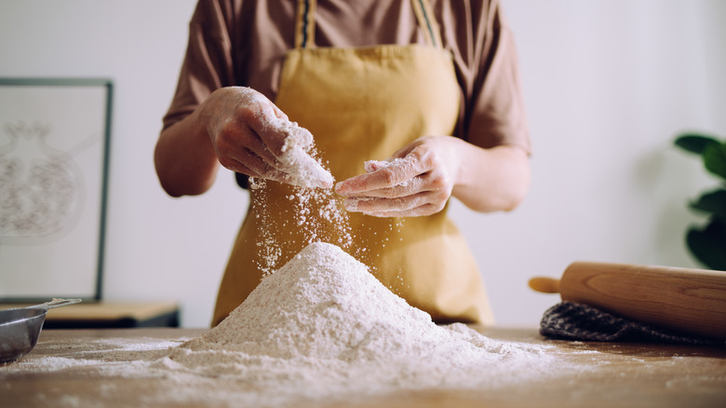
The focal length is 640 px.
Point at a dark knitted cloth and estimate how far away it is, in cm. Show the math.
Location: (609, 328)
Edges: (542, 319), (724, 343)
Size in the image = √((724 - 542)² + (343 - 319)²) = 184 px
Physical size ≈ 21.0 cm
Distance from the camera = focal length × physical size / size in the image = 640 × 21.0 / 184 = 73.0 cm
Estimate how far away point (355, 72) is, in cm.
82.7
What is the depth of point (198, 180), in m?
0.80
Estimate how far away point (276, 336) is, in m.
0.56
